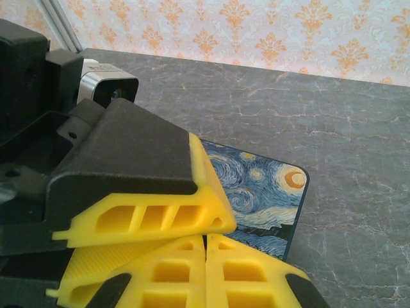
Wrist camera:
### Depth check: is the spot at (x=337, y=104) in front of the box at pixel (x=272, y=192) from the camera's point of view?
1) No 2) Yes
1

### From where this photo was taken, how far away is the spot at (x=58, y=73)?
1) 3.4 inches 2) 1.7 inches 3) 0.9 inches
1

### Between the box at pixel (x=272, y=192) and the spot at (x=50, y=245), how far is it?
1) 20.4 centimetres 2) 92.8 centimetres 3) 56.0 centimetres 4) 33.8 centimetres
1

